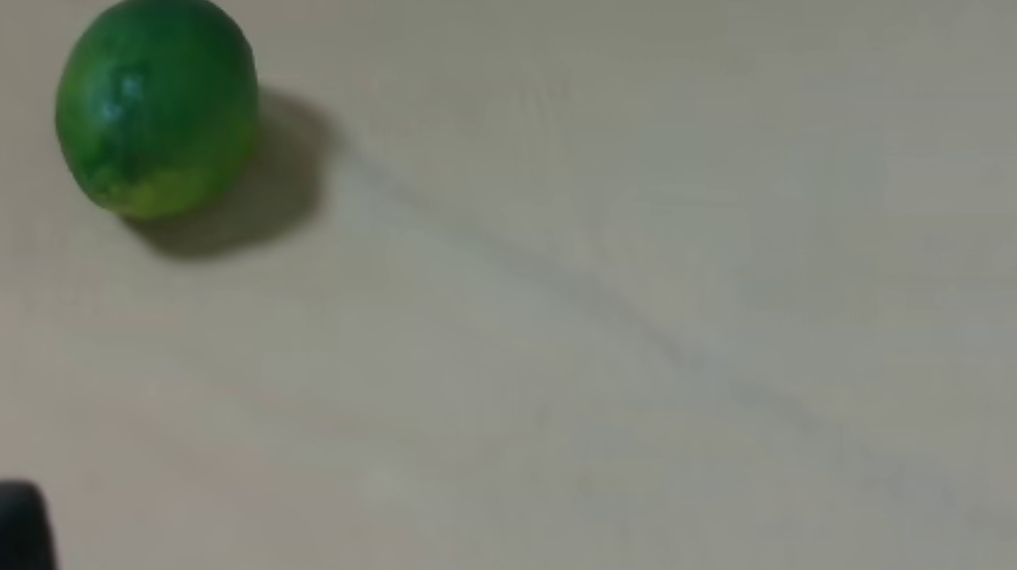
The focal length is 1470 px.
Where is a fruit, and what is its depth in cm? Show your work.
Pixel: (161, 88)
Edge pixels: (57, 104), (258, 104)
Apparent size = 258 − 57 = 201 px
Physical size ≈ 6.3 cm
Distance = focal length × physical size / apparent size = 1470 × 6.3 / 201 = 46.1 cm
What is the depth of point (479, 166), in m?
0.536
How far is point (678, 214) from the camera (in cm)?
52.7
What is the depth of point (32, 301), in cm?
48.0
